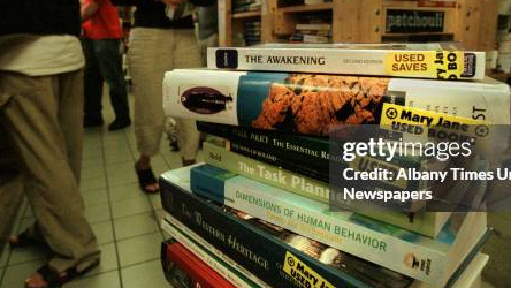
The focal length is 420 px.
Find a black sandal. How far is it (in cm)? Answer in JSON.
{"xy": [58, 277], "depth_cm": 153.0}
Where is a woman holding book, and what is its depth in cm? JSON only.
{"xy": [154, 22], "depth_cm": 197.9}
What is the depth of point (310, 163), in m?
0.79
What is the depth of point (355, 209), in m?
0.76
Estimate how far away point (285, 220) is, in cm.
80.7
